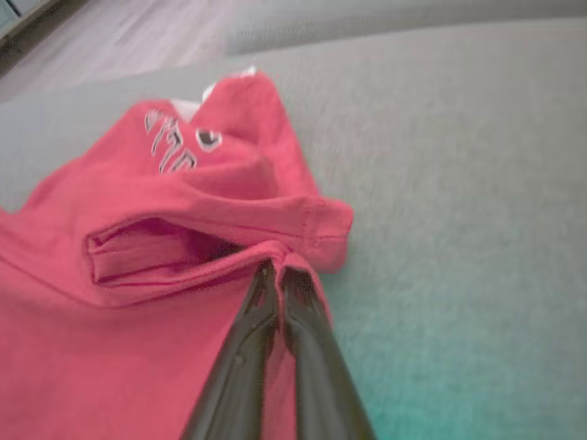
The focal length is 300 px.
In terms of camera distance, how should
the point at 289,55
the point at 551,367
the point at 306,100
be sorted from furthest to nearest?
the point at 289,55 → the point at 306,100 → the point at 551,367

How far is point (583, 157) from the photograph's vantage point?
0.481ft

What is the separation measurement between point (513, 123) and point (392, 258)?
0.11m

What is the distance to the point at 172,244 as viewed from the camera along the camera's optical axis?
114mm

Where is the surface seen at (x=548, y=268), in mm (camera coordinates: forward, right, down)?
(119, 99, 19)

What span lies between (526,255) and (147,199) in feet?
0.49

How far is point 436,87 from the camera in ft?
0.65

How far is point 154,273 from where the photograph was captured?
112mm

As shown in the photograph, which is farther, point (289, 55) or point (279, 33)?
point (279, 33)

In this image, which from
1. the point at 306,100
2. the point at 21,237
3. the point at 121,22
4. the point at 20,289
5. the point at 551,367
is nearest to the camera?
the point at 551,367

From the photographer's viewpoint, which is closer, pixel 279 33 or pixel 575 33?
pixel 575 33

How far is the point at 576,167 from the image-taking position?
14.4 centimetres

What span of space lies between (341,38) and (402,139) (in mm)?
303

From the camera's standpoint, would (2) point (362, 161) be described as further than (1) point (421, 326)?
Yes

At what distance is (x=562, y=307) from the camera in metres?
0.11

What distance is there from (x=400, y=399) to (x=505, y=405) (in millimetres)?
33

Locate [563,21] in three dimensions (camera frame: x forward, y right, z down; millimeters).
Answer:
(235, 203, -149)

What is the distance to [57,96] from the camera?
33.8cm

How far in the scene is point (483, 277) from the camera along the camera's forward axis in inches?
4.74

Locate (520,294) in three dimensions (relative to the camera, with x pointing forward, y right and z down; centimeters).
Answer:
(11.5, 8.6, 2.8)

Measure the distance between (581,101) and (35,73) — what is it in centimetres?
210.7

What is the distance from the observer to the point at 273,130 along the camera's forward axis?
0.561 feet

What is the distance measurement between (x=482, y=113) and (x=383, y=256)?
10.8 cm
